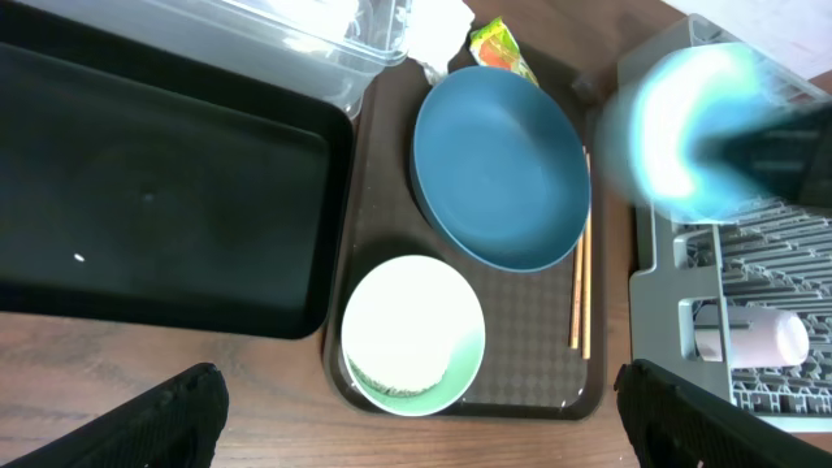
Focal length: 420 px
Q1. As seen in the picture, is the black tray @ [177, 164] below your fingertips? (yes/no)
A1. No.

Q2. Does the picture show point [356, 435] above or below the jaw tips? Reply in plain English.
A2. In the picture, point [356, 435] is below the jaw tips.

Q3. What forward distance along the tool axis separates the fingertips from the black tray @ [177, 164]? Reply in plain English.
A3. The along-axis distance from the fingertips to the black tray @ [177, 164] works out to 235 millimeters.

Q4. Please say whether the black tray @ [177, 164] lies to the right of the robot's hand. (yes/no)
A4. no

